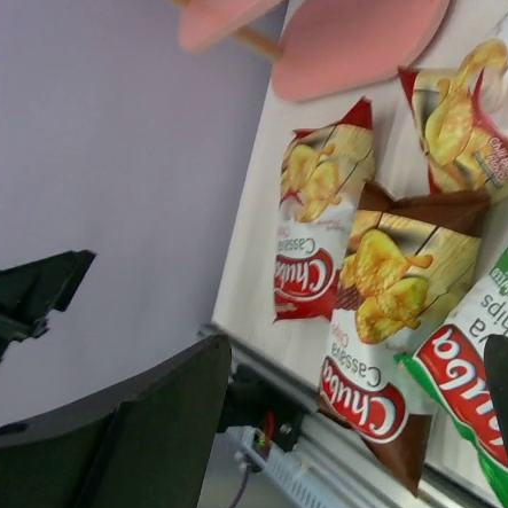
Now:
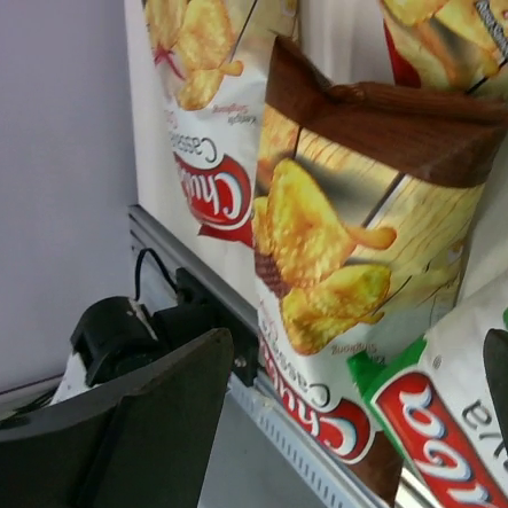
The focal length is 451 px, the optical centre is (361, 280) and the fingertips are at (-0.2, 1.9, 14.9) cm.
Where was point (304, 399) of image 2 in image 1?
[360, 387]
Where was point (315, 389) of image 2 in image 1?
[372, 371]
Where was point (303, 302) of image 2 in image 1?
[373, 304]
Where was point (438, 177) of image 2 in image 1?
[456, 227]
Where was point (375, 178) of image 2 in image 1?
[423, 230]
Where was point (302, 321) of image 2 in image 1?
[370, 320]
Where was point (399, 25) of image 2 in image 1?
[438, 166]
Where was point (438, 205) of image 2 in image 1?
[455, 244]
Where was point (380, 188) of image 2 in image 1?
[426, 234]
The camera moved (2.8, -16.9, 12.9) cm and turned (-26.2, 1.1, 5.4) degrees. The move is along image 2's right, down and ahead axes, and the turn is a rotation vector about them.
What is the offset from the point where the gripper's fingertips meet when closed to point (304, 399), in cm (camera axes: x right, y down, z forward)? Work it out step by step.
In image 1: (360, 387)
Lens distortion: small
Corrected for the turn = (360, 387) rotated by (26.2, -1.1, -5.4) degrees = (351, 177)
Disparity in y = 177 - 399 = -222 px
Pixels from centre = 177 - 280 = -103 px
Depth = (focal length * move down - pixels from centre * move ahead) / disparity = (451 * (-16.9) - (-103) * 12.9) / (-222) = (-7621.9 - (-1328.7)) / (-222) = -6293.2 / (-222) = 28.3 cm
Right of the camera = (x - centre x) * depth / focal length = (304 - 361) * 28.3 / 451 = -3.6 cm
Down from the camera = (y - centre y) * depth / focal length = (399 - 280) * 28.3 / 451 = 7.5 cm
From the fingertips = (right, down, depth) - fingertips = (-3.6, 7.5, 28.3) - (-0.2, 1.9, 14.9) = (-3.4, 5.6, 13.4) cm
Between the fingers? no
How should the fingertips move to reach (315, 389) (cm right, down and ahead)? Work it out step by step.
In image 1: (372, 371)
Lens distortion: small
Corrected for the turn = (372, 371) rotated by (26.2, -1.1, -5.4) degrees = (362, 160)
Disparity in y = 160 - 389 = -229 px
Pixels from centre = 160 - 280 = -120 px
Depth = (focal length * move down - pixels from centre * move ahead) / disparity = (451 * (-16.9) - (-120) * 12.9) / (-229) = (-7621.9 - (-1548)) / (-229) = -6073.9 / (-229) = 26.5 cm
Right of the camera = (x - centre x) * depth / focal length = (315 - 361) * 26.5 / 451 = -2.7 cm
Down from the camera = (y - centre y) * depth / focal length = (389 - 280) * 26.5 / 451 = 6.4 cm
From the fingertips = (right, down, depth) - fingertips = (-2.7, 6.4, 26.5) - (-0.2, 1.9, 14.9) = (-2.5, 4.5, 11.6) cm
Between the fingers? no
